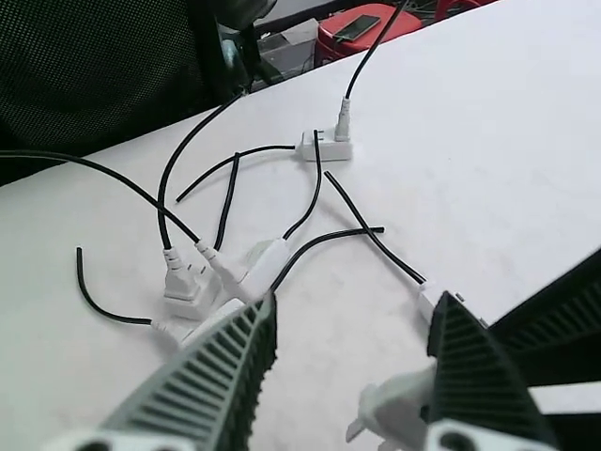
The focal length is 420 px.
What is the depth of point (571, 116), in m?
0.435
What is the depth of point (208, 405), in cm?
8.8
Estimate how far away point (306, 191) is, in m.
0.414
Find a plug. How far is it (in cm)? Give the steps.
Location: (192, 288)
Endpoints: (165, 283), (221, 283)
Size in pixels = 221 - 165 = 56 px
Physical size: about 4.2 cm
Distance = focal length * physical size / size in pixels = 420 * 4.2 / 56 = 31.5 cm
